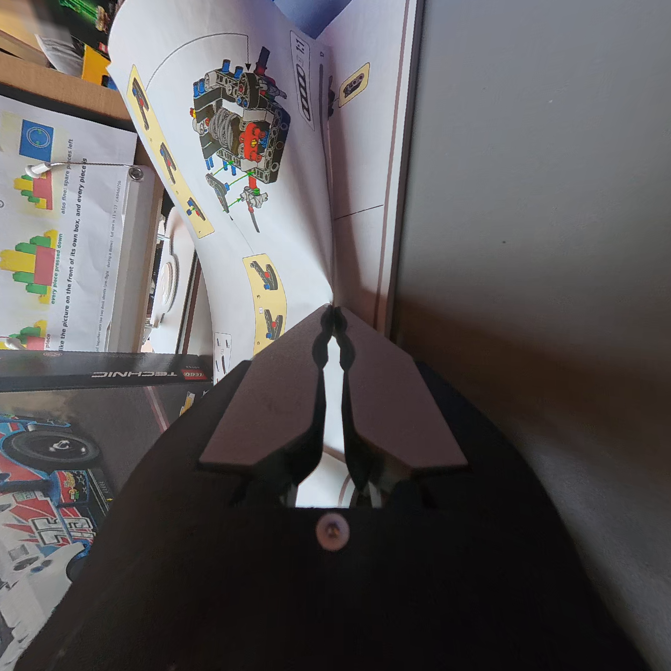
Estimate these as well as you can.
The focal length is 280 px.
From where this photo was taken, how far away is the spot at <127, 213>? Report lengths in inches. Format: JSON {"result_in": 10.4}
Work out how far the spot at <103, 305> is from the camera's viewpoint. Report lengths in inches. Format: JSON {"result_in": 11.0}
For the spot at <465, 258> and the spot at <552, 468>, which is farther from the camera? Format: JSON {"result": "spot at <465, 258>"}
